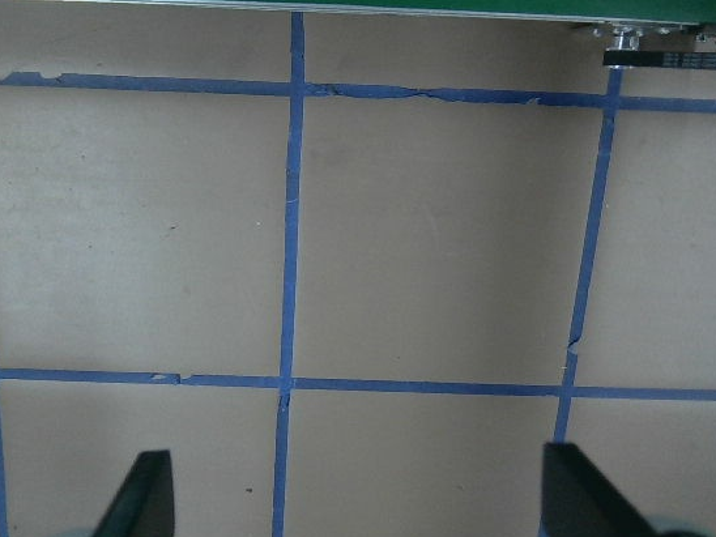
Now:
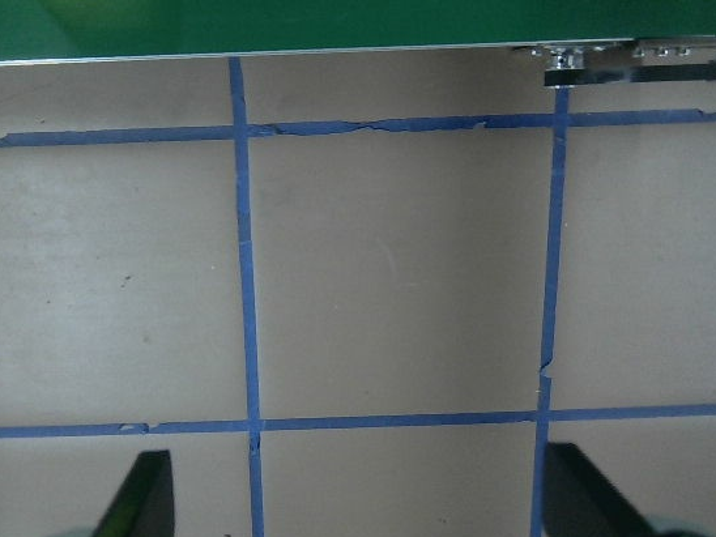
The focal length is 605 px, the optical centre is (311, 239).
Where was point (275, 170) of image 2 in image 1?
[328, 130]
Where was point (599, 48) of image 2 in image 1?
[663, 31]
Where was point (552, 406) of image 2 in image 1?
[576, 383]
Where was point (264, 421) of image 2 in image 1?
[295, 379]
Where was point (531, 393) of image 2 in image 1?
[556, 369]
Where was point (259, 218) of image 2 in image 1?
[308, 178]
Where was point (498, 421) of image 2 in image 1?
[522, 394]
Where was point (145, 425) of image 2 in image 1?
[178, 375]
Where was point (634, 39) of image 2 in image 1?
[699, 24]
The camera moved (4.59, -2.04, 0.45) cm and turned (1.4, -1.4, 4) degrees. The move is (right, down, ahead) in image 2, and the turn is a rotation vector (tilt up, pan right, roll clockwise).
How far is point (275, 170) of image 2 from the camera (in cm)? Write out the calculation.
In image 1: (328, 130)
Lens distortion: small
Corrected for the turn = (328, 130) rotated by (-1.4, 1.4, -4) degrees = (336, 144)
Disparity in x = 336 − 275 = 61 px
Pixels from centre = 336 − 311 = 25 px
Depth = (focal length × move right − pixels from centre × move ahead) / disparity = (605 × 4.59 − 25 × 0.45) / 61 = (2776.95 − 11.25) / 61 = 2765.7 / 61 = 45.3 cm
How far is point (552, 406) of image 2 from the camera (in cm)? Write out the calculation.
In image 1: (576, 383)
Lens distortion: small
Corrected for the turn = (576, 383) rotated by (-1.4, 1.4, -4) degrees = (606, 381)
Disparity in x = 606 − 552 = 54 px
Pixels from centre = 606 − 311 = 295 px
Depth = (focal length × move right − pixels from centre × move ahead) / disparity = (605 × 4.59 − 295 × 0.45) / 54 = (2776.95 − 132.75) / 54 = 2644.2 / 54 = 49.0 cm
